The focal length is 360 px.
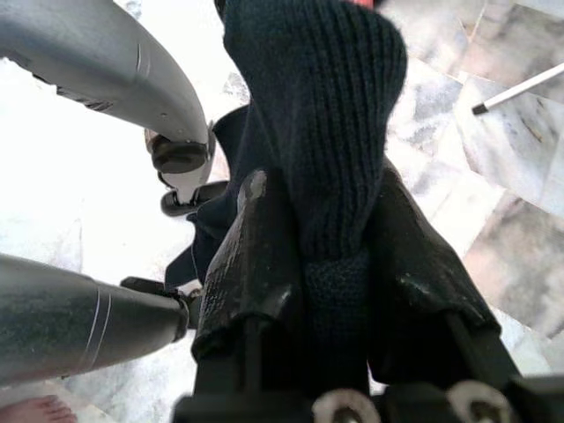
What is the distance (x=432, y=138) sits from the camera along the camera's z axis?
38.28 inches

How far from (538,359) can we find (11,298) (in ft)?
3.51

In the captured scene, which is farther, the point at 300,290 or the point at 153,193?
the point at 153,193

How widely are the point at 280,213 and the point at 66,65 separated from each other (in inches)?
10.65

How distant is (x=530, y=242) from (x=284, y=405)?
108.9cm

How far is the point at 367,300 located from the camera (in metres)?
0.06

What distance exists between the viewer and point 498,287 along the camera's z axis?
2.937 feet

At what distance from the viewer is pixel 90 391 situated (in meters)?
0.75

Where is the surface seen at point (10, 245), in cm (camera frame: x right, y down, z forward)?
(-62.5, 9.0, 80.2)

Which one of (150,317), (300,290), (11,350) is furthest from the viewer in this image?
(150,317)

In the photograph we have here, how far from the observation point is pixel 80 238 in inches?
32.30

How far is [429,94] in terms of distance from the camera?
1.00 metres

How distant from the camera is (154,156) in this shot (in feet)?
1.40

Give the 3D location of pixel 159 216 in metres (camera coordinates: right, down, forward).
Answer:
(-0.300, 0.024, 0.856)

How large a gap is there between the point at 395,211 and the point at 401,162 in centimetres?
94.0

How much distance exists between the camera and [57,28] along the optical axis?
0.777 ft

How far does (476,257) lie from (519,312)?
168 mm

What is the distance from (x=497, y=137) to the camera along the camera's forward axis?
3.253 ft

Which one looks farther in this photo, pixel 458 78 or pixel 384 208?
pixel 458 78

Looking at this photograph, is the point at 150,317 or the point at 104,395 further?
the point at 104,395

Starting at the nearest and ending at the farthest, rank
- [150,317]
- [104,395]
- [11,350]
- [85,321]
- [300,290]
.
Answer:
[300,290] < [11,350] < [85,321] < [150,317] < [104,395]

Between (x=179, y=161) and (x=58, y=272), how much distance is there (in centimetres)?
19.9

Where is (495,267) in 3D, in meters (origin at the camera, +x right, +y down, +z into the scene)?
(0.541, 0.157, 0.906)
